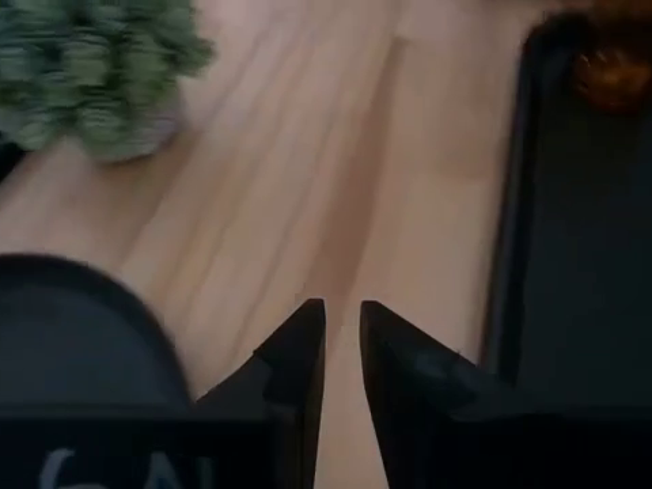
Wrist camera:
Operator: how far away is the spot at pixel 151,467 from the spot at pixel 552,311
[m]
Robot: 0.245 metres.
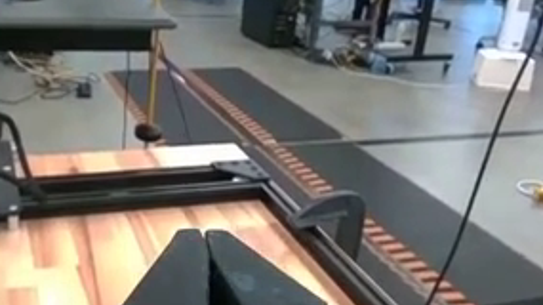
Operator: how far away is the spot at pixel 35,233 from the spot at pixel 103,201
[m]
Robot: 0.096 metres.
